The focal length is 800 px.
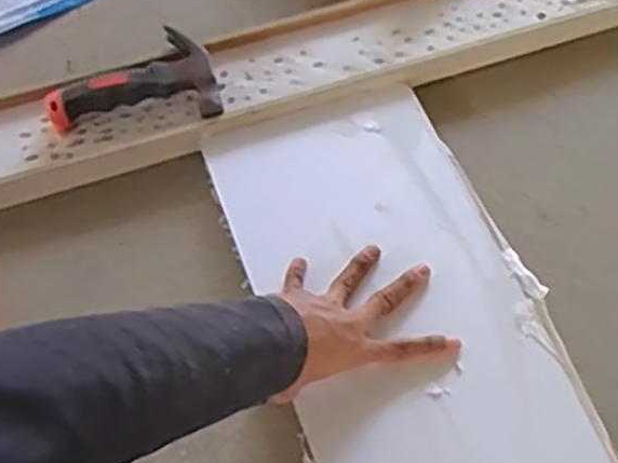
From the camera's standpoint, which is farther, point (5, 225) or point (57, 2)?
point (57, 2)

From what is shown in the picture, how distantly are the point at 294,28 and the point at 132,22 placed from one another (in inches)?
7.24

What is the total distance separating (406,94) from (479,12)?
13.3 cm

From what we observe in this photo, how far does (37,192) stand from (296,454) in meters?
0.358

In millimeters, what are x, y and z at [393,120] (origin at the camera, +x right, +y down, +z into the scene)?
(85, -107, 788)

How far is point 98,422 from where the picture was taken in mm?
421

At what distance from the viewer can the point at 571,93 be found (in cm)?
81.1

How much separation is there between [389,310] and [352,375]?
0.216ft

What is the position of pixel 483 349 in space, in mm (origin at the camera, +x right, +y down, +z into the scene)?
(147, 99, 654)

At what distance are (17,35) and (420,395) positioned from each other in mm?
584

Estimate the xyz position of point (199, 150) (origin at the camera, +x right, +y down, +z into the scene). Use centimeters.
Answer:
(-10.1, -7.5, 79.6)

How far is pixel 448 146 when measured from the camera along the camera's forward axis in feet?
2.559

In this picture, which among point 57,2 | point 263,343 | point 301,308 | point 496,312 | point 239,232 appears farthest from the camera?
point 57,2

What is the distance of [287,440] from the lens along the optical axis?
2.090 ft

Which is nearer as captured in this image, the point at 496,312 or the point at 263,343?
the point at 263,343

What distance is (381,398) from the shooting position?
63.8 centimetres

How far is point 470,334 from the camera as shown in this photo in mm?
658

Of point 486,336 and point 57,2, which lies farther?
point 57,2

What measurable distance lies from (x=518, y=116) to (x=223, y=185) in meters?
0.300

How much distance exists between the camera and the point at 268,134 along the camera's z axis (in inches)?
31.19

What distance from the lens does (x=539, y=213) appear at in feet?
2.432

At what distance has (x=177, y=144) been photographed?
0.798 metres

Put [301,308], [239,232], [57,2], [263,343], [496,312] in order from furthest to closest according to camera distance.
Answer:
[57,2] > [239,232] > [496,312] > [301,308] > [263,343]
